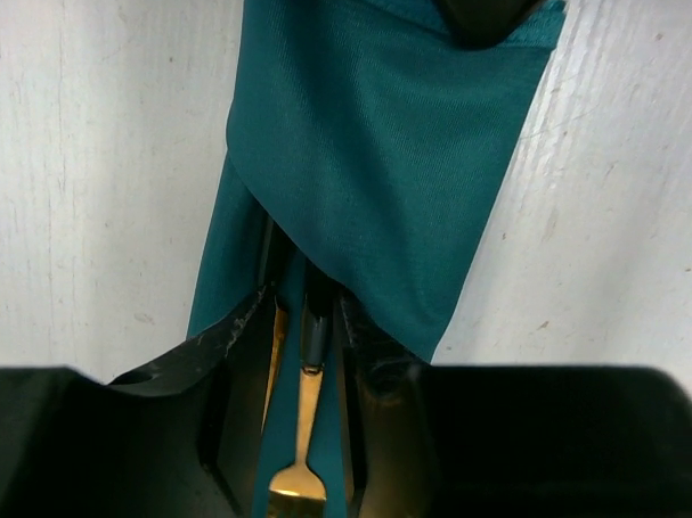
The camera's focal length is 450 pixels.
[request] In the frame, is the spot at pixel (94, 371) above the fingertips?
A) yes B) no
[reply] B) no
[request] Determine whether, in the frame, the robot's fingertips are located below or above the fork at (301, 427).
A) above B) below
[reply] A) above
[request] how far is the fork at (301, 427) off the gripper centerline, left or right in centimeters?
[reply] 0.1cm left.
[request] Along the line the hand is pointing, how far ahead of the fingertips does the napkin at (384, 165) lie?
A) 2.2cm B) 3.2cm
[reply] A) 2.2cm
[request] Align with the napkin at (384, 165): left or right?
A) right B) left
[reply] A) right
